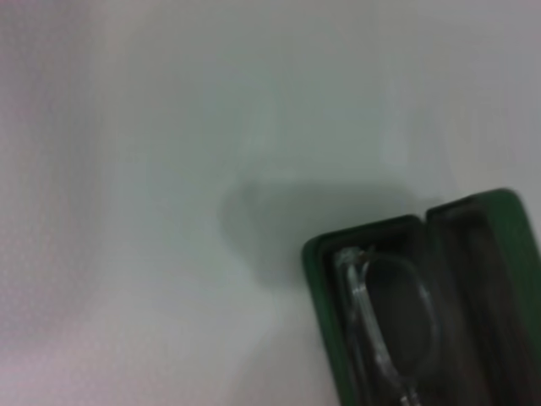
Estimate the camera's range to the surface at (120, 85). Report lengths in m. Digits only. 0.231
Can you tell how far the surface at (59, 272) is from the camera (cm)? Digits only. 20.6
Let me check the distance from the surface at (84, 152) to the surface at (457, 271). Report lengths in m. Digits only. 0.172
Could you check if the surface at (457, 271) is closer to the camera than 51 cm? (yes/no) yes
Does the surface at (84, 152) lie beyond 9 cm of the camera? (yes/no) yes
